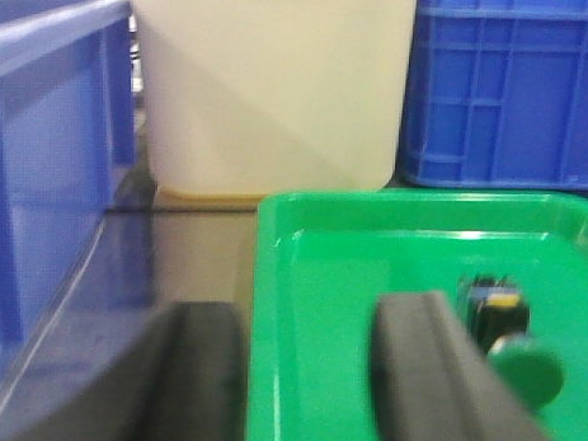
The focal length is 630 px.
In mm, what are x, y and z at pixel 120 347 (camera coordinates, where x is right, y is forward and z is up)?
(-95, 351, -69)

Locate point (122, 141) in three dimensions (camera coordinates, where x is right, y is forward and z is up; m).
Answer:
(-0.151, 0.551, 0.069)

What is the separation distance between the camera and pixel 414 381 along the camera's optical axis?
8.4 centimetres

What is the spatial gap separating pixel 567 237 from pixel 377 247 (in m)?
0.148

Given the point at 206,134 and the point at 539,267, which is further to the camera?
the point at 206,134

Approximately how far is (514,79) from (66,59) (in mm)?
375

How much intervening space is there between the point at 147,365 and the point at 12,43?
228 mm

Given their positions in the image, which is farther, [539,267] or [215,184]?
[215,184]

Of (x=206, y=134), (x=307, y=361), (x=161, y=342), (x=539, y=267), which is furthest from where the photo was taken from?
(x=206, y=134)

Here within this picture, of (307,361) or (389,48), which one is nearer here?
(307,361)

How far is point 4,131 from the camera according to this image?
283 millimetres

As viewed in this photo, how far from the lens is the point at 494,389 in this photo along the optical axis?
8.2cm

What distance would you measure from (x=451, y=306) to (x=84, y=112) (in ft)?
0.905

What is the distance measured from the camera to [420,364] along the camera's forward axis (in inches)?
3.43

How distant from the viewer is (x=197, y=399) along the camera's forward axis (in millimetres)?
85

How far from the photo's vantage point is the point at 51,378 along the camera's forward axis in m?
0.325

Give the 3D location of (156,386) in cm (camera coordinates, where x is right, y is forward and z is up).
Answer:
(-1.8, 8.4, -2.2)

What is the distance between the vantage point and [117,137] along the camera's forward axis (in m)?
0.539

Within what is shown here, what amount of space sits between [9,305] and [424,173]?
382 mm

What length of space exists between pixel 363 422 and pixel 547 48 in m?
0.391

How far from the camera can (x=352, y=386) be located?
12.66 inches

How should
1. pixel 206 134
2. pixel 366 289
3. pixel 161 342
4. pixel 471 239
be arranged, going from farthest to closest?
pixel 206 134 > pixel 471 239 > pixel 366 289 > pixel 161 342

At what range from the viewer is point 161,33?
487 mm
